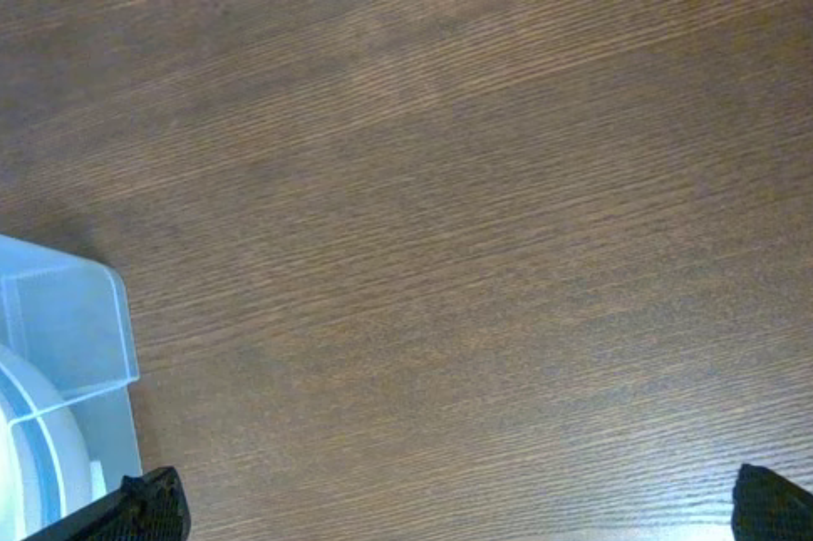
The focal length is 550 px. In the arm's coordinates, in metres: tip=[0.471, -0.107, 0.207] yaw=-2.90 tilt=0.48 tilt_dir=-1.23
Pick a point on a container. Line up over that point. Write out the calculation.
Container: at (0, 374)
Going straight down, the gripper lands at: (467, 379)
Gap right in the picture ~ -0.235 m
Gap up in the picture ~ 0.003 m
Picture right, in the arm's axes = (cos(yaw), sin(yaw)) = (cos(-2.90), sin(-2.90)) = (-0.971, -0.239)
Picture up, in the arm's axes = (-sin(yaw), cos(yaw)) = (0.239, -0.971)
Move = gap right * picture right + gap up * picture up = -0.235 * (-0.971, -0.239) + 0.003 * (0.239, -0.971) = (0.229, 0.053) m
Target = tip + move = (0.471, -0.107) + (0.229, 0.053) = (0.700, -0.054) m
Distance to move = sqrt(0.229**2 + 0.053**2) = 0.235 m
Already lined up (within 0.02 m)? 0.235 >= 0.02, so no
